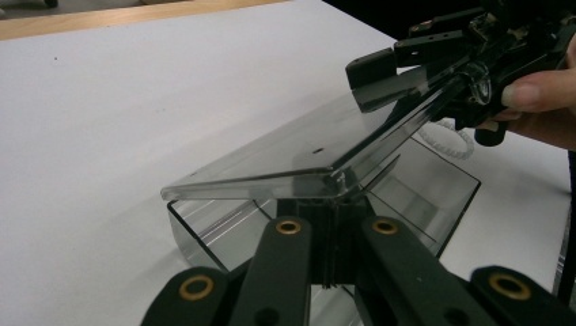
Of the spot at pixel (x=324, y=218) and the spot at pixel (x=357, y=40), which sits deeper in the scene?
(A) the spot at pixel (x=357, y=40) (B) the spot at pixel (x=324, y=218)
(A)
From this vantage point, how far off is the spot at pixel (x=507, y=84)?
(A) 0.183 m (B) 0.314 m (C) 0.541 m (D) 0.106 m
(A)
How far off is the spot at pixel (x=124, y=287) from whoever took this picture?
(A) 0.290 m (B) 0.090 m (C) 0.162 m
(C)
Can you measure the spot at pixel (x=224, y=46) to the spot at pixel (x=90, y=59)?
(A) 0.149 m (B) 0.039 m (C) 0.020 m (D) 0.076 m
(A)
